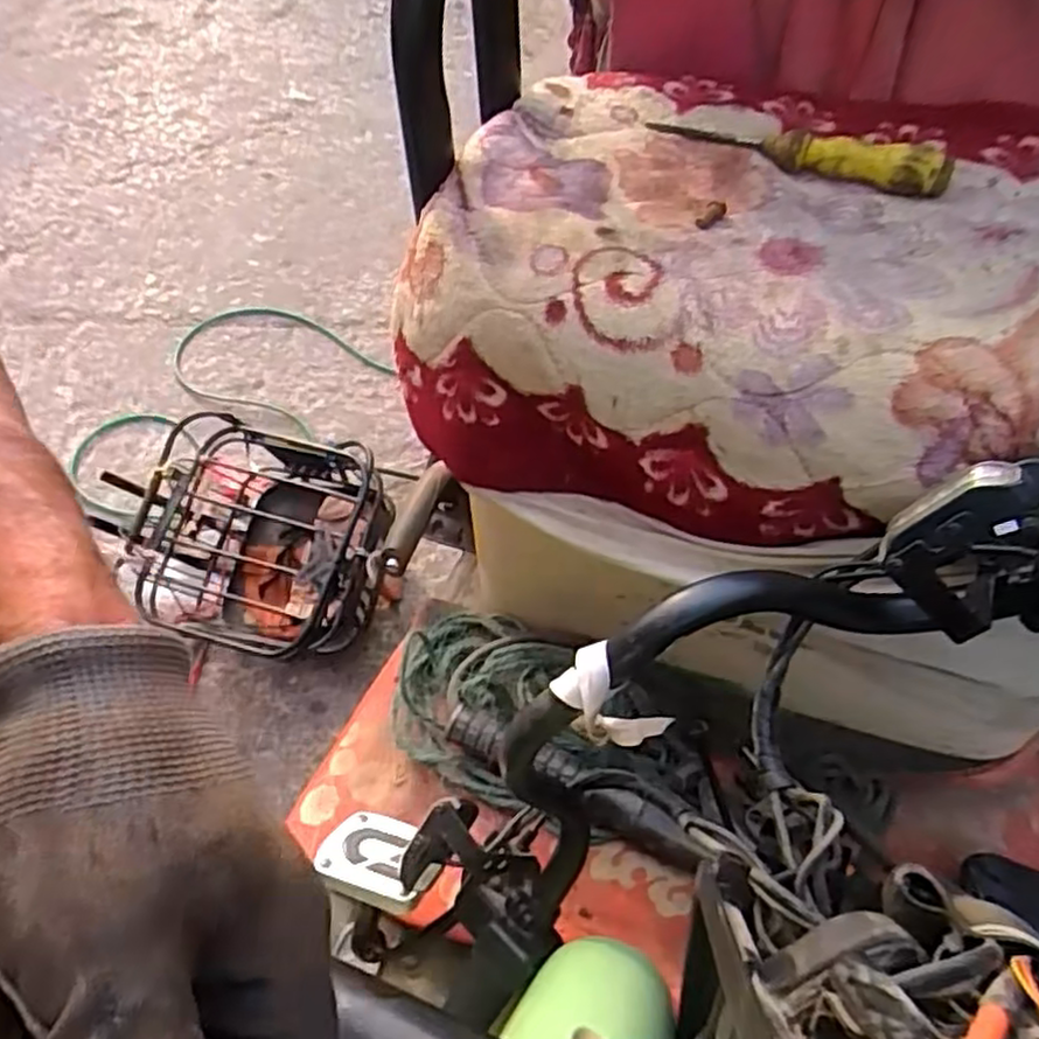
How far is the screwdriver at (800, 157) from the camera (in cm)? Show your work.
Edges: (648, 128), (954, 163)
Actual size parallel to the image plane ≈ 21.5 cm
Apparent size = √((954 - 648)² + (163 - 128)²) = 308 px
Focal length ≈ 800 px
Distance = focal length · actual size / apparent size = 800 · 21.5 / 308 = 55.8 cm
